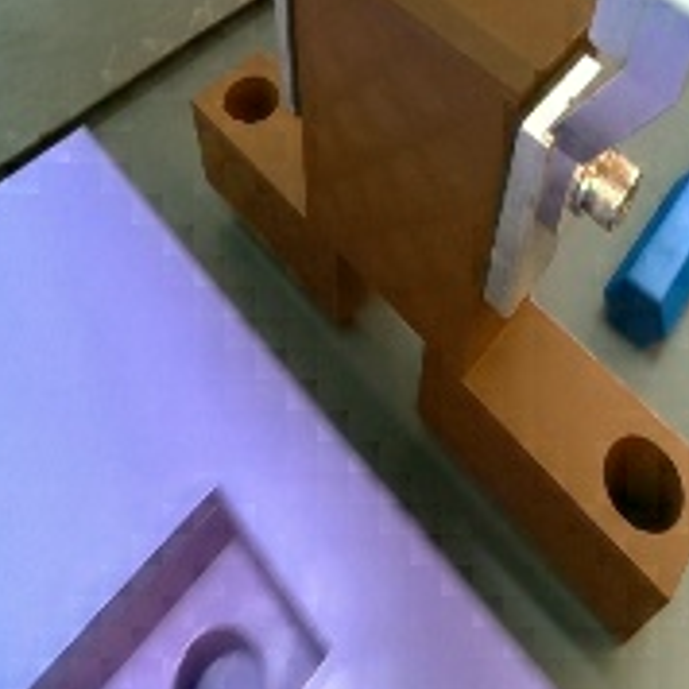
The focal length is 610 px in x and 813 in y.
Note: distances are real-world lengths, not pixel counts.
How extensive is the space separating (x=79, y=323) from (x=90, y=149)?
4.8cm

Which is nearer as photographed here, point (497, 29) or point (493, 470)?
point (497, 29)

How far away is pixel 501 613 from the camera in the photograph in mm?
164

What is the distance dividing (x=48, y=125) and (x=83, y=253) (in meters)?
0.123

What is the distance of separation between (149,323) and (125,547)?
4.1 centimetres

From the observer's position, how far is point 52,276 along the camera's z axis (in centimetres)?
15.2

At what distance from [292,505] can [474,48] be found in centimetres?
7.6

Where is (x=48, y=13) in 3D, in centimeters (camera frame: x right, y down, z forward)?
(-12.3, -10.3, 24.8)

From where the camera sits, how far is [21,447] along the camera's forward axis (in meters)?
0.131

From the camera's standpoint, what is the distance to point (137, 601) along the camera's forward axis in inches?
4.84

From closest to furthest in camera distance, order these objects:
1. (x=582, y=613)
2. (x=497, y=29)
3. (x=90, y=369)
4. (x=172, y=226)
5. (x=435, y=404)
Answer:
(x=497, y=29), (x=90, y=369), (x=582, y=613), (x=435, y=404), (x=172, y=226)

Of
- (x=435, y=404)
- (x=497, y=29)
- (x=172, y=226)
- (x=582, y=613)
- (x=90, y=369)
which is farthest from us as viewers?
(x=172, y=226)

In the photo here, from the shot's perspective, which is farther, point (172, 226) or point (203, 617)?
point (172, 226)

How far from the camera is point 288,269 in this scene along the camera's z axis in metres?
0.221

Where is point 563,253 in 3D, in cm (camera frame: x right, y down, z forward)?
(8.0, -2.5, 21.9)

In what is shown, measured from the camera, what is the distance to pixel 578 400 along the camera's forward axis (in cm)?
16.9

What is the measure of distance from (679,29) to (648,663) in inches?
4.83

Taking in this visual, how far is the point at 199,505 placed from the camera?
0.406ft

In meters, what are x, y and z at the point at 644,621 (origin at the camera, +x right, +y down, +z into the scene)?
(0.078, 0.054, 0.156)

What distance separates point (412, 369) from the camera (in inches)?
7.86

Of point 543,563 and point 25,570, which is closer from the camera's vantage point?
point 25,570

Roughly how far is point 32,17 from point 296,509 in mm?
211

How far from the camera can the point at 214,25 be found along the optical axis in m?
0.288
